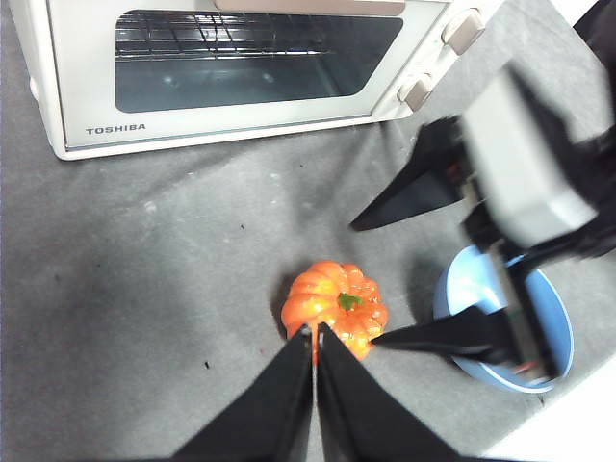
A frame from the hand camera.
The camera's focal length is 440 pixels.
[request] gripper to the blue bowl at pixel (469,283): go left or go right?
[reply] right
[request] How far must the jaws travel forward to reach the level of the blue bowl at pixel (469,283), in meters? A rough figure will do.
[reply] roughly 0.30 meters
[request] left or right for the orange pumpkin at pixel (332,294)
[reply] right
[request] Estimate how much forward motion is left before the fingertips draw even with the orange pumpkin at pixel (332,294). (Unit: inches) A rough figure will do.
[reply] roughly 8 inches
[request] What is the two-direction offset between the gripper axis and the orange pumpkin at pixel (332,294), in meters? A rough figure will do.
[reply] 0.01 meters right and 0.09 meters down
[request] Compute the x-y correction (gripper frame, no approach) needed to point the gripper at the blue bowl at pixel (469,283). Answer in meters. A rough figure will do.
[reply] 0.16 meters right and 0.14 meters down
